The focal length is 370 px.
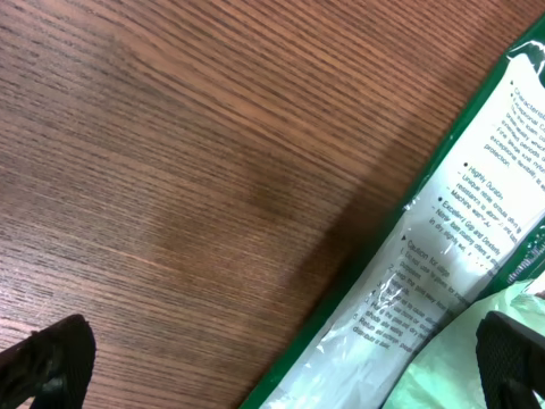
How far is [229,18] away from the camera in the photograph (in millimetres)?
121

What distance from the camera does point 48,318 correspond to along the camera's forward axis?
0.431 feet

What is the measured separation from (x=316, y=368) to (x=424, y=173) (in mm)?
89

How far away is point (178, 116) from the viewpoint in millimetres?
125

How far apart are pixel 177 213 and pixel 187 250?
0.014 m

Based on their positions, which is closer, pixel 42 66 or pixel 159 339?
pixel 42 66

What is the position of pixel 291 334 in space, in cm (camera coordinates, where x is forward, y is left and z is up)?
(14.5, -0.7, -5.1)

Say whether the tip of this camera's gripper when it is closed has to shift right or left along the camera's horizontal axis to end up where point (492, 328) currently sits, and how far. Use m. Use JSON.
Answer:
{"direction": "right", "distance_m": 0.046}

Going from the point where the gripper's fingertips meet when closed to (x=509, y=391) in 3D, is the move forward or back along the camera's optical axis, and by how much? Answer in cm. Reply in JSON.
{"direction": "back", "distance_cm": 2.4}

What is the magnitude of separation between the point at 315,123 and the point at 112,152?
2.73 inches

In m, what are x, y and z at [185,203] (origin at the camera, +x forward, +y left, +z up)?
(0.130, 0.030, 0.000)

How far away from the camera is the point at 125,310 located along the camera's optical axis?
0.135m

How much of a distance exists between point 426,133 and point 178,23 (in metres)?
0.095

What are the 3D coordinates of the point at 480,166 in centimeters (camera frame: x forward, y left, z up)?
(14.0, -8.1, 1.5)

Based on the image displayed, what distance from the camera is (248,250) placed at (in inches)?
5.37

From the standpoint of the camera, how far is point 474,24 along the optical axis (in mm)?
132

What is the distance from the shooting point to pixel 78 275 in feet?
0.426

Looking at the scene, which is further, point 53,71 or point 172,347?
point 172,347

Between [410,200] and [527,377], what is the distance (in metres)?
0.083

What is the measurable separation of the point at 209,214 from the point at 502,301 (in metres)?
0.127

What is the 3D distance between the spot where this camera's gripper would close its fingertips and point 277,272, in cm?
4.5

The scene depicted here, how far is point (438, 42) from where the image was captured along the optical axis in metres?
0.132

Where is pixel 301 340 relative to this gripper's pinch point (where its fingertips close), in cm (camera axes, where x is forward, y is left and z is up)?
(5.1, -0.8, -2.0)

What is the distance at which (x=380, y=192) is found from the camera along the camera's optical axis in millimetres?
139

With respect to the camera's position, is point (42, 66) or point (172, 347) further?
point (172, 347)
